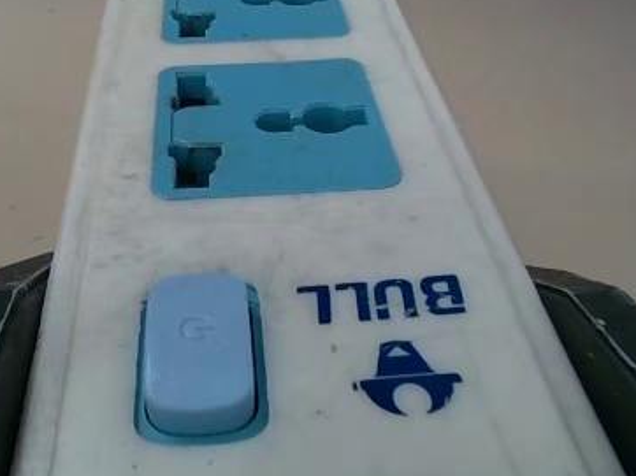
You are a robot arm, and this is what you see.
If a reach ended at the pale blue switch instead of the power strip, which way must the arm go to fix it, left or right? right
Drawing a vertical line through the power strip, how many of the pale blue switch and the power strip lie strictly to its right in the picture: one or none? none
